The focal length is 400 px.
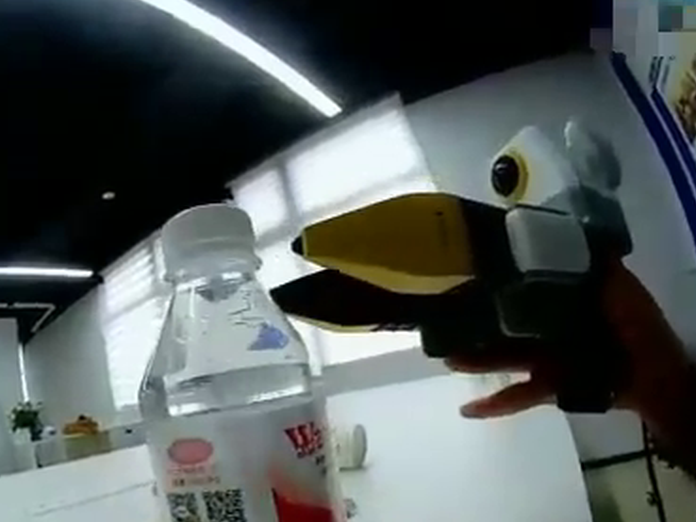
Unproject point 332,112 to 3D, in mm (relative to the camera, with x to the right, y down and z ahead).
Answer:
(-68, -1098, 2796)

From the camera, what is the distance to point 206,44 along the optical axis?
2.081 meters

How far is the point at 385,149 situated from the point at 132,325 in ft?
10.864

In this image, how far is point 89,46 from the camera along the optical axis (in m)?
1.679

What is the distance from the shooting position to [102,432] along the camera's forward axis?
9.001ft

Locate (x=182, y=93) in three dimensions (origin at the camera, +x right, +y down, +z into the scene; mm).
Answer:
(-1044, -1209, 2411)

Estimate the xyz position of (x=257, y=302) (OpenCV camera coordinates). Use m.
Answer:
(-0.026, 0.012, 0.115)

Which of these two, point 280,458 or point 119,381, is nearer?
point 280,458

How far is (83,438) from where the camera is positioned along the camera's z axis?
2671 millimetres

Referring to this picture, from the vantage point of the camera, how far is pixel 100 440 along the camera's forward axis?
271.1 centimetres

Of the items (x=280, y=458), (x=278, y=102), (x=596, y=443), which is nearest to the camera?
(x=280, y=458)

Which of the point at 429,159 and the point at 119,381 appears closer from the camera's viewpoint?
the point at 429,159

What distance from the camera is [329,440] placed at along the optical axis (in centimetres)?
10.5

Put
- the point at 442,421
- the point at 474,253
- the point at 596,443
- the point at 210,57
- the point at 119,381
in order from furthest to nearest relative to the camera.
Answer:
the point at 119,381 → the point at 210,57 → the point at 596,443 → the point at 442,421 → the point at 474,253

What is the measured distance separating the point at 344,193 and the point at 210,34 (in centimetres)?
149.3

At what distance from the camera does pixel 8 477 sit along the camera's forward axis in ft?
2.045

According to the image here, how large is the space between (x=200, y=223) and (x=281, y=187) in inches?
125.47

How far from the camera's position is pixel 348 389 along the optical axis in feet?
8.826

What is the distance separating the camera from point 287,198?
10.411 ft

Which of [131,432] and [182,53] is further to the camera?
[131,432]

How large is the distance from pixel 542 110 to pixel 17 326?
680.6 cm

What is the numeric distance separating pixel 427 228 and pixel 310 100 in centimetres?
271.9

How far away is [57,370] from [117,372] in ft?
4.998
